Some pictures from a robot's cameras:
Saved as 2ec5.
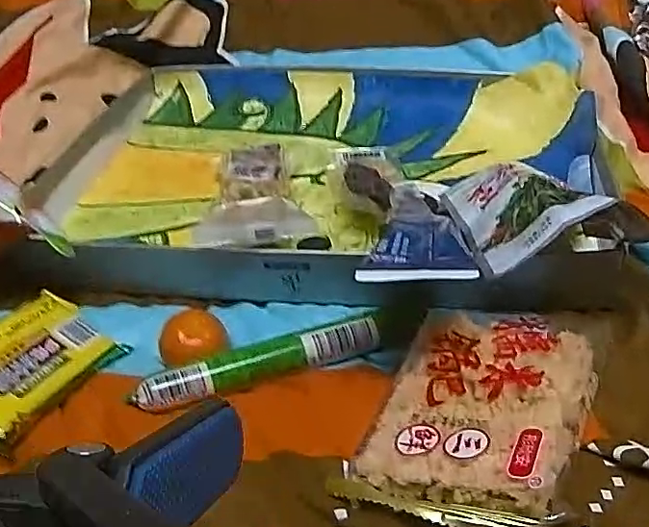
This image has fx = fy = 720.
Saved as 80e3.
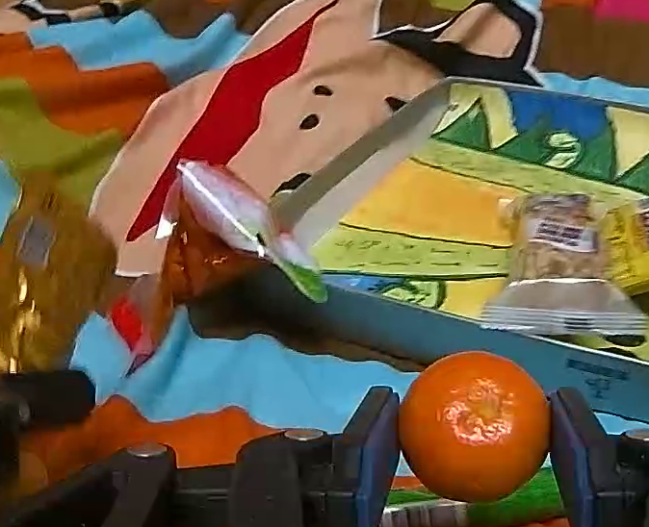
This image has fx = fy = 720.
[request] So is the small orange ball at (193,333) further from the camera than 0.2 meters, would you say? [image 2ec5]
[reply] yes
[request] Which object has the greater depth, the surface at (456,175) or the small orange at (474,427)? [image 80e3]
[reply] The surface at (456,175) lies farther out.
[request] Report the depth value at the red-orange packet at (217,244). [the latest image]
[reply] 0.308 meters from the camera.
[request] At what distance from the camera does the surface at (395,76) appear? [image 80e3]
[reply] 0.516 meters, roughly.
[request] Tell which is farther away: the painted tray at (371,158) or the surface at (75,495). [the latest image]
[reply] The painted tray at (371,158), by depth.
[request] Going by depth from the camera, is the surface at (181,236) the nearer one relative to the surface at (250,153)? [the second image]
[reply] yes
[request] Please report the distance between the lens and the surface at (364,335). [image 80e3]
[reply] The camera is 0.321 meters from the surface at (364,335).
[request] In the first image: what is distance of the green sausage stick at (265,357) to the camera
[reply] 0.318 meters, roughly.
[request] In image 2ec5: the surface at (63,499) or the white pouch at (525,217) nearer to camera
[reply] Going with the surface at (63,499).
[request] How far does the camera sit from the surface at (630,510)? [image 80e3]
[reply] I'd estimate 0.089 meters.
